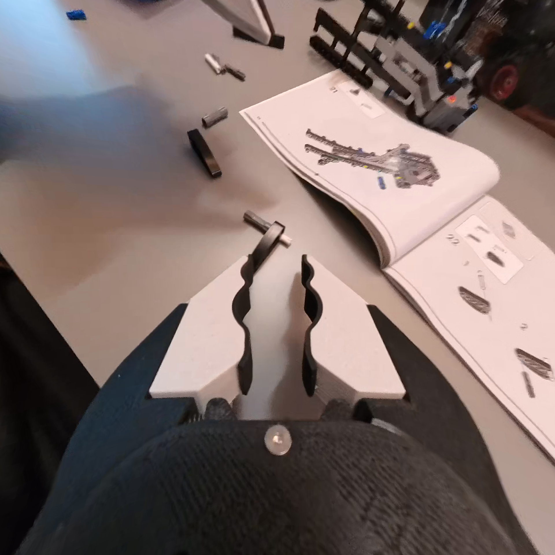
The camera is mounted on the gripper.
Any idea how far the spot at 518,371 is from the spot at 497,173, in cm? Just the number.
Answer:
15.0
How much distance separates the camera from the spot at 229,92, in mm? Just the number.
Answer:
217
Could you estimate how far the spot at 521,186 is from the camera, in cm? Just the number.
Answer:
21.2
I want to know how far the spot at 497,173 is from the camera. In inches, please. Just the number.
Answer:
7.3
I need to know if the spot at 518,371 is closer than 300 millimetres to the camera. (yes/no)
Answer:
Yes.
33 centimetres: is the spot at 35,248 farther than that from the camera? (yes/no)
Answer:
No.
